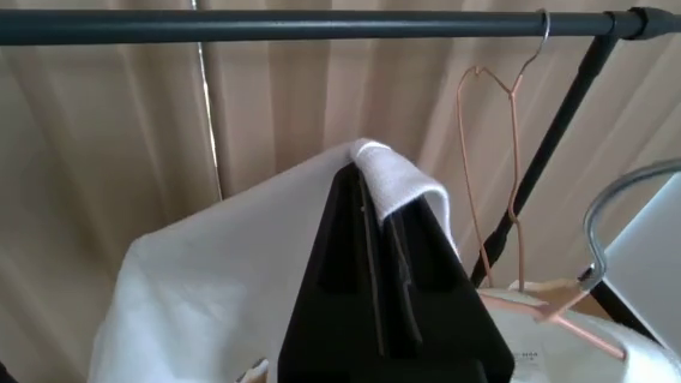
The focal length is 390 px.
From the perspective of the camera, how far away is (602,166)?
873 millimetres

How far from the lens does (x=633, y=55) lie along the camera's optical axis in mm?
650

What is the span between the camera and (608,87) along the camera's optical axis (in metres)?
0.690

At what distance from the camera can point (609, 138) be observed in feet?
2.640

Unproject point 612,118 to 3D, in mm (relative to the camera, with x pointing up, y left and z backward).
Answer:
(144, -535, -757)

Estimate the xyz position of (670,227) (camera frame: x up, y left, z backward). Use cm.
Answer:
(-9.3, -84.8, -98.4)

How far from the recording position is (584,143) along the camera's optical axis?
2.595 feet

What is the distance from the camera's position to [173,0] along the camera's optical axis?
0.427 meters

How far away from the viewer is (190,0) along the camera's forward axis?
43.2 centimetres

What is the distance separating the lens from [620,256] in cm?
111.6

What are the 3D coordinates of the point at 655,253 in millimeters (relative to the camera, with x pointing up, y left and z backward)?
(-166, -838, -1021)

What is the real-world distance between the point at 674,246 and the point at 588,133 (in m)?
0.486

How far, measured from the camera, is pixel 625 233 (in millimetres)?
1098
